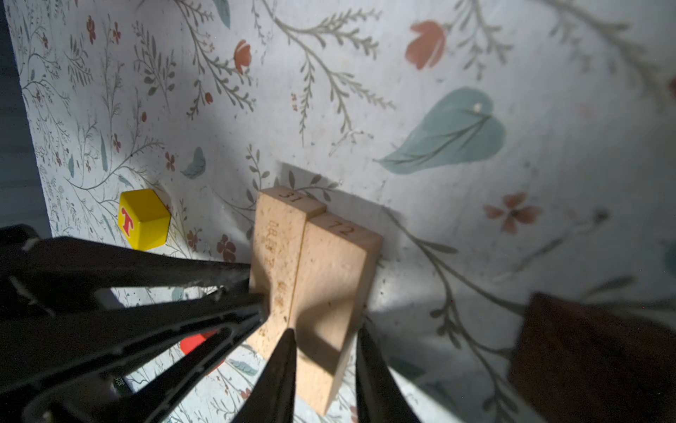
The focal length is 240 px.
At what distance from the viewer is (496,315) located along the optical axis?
70 mm

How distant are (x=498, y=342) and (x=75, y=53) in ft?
1.128

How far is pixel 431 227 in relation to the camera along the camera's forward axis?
0.076 metres

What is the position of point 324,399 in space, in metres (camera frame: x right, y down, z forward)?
(-0.001, 0.072, 0.095)

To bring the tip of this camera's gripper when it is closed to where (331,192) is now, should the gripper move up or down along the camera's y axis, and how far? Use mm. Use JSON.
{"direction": "up", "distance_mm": 56}

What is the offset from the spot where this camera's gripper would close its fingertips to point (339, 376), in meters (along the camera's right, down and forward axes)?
(0.007, 0.015, 0.003)

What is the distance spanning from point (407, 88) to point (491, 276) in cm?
5.8

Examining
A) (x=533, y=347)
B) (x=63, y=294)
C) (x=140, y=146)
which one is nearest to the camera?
(x=533, y=347)

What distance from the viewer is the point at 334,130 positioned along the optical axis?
3.44 inches

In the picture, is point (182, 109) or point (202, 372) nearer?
point (202, 372)

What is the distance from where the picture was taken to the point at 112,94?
0.182 m

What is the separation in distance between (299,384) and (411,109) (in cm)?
11.0

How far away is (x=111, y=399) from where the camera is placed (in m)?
0.086

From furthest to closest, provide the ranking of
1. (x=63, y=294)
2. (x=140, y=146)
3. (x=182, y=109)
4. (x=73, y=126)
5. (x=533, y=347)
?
(x=73, y=126), (x=140, y=146), (x=182, y=109), (x=63, y=294), (x=533, y=347)

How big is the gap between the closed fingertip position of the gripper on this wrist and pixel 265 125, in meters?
0.088

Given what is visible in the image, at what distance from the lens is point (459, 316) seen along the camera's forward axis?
76 millimetres

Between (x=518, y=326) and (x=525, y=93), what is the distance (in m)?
0.059

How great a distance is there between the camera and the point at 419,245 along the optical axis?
0.258 ft

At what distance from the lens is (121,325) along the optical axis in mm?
73

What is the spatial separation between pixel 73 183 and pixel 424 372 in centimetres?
40.3

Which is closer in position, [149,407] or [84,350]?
[84,350]

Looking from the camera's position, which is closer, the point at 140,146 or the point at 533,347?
the point at 533,347

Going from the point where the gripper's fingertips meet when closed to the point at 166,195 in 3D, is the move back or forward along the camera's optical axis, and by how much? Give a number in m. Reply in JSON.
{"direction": "forward", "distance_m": 0.071}

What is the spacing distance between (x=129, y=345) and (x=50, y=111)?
367 millimetres

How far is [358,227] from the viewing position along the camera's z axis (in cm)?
8.7

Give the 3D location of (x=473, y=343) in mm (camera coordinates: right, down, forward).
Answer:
(47, 41, 75)

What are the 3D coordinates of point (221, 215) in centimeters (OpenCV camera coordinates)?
(-5.9, 0.5, 13.5)
